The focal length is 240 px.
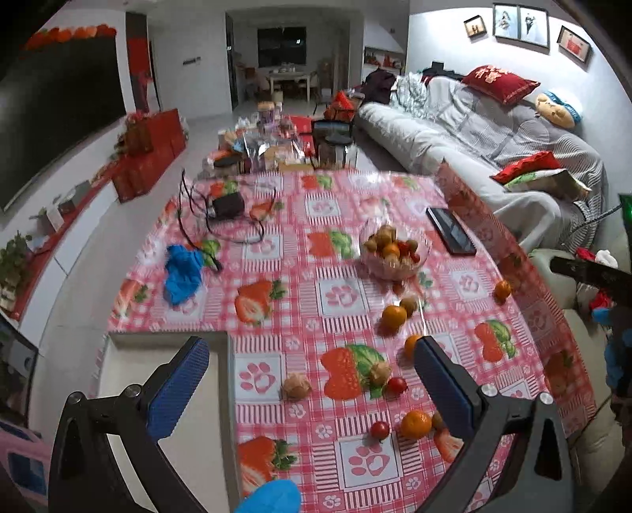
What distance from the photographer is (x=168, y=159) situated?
2052 mm

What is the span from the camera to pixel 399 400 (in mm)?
260

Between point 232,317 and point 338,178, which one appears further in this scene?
point 338,178

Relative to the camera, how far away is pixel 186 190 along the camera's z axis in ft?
1.788

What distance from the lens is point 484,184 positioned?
0.900 m

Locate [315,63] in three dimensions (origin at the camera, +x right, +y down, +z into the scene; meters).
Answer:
(0.124, -4.842, 4.179)

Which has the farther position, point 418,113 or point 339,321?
point 418,113

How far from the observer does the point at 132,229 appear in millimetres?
1374

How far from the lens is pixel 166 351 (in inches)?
11.55

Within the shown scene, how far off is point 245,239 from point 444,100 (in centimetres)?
236.9

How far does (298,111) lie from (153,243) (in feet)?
12.987

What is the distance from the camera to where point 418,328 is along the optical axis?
32.9 cm

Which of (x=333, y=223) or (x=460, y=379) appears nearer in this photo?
(x=460, y=379)

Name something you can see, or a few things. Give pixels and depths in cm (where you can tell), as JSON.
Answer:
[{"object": "clear glass bowl", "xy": [395, 249]}, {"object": "black phone", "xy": [451, 231], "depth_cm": 47.4}, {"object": "blue glove", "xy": [182, 273], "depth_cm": 38.5}, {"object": "strawberry-print tablecloth", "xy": [339, 294], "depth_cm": 37.3}]

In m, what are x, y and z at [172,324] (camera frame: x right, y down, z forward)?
(-0.215, 0.086, 0.330)

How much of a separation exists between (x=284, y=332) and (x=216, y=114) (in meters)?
4.683

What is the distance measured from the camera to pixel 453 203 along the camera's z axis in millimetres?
559

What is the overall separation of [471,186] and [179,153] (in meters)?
2.837
